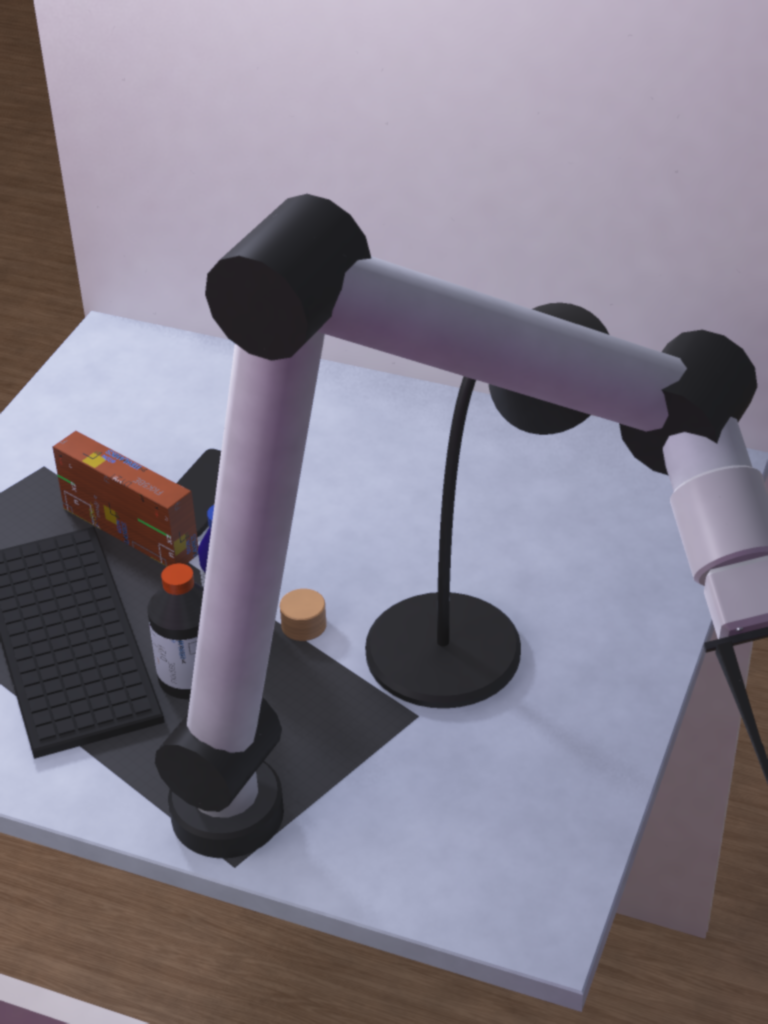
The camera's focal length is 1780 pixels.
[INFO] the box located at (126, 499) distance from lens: 1.9 m
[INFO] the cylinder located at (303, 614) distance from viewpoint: 1.8 m
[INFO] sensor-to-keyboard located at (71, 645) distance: 1.8 m
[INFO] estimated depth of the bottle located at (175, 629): 1.7 m
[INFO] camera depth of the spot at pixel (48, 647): 1.8 m
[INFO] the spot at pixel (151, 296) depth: 2.2 m
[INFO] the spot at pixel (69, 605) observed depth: 1.9 m
